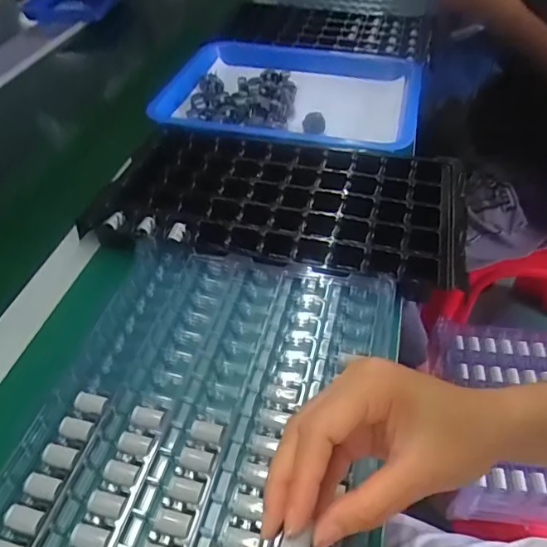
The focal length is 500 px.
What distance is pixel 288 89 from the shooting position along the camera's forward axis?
68.1 centimetres

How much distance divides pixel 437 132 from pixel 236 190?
61.3 centimetres

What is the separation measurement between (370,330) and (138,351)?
0.182 metres

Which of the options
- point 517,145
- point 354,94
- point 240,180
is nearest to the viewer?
point 240,180

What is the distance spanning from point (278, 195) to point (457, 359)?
12.30 inches

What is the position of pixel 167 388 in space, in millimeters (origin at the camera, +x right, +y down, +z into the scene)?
(-78, 84, 366)

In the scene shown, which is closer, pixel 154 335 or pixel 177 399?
pixel 177 399

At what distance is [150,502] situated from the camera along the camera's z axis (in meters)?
0.306

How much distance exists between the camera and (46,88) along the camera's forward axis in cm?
151.8

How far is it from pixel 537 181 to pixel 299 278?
50.3cm

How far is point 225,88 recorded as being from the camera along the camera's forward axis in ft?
2.346

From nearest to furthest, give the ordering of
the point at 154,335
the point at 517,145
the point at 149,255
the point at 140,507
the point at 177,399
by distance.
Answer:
the point at 140,507 < the point at 177,399 < the point at 154,335 < the point at 149,255 < the point at 517,145

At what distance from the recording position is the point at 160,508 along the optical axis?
0.993 ft

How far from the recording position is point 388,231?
1.570ft

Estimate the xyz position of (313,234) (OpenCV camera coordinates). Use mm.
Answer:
(38, -37, 476)

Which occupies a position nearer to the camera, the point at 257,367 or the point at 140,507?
the point at 140,507

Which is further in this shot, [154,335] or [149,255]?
[149,255]

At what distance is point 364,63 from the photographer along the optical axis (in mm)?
762

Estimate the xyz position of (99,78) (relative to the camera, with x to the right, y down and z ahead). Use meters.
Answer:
(-0.558, -0.627, 1.611)

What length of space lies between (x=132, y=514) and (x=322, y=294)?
0.729 feet

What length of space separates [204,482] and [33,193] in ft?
5.631

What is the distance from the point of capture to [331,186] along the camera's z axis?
0.528 m

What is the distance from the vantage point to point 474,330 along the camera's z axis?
66.3cm
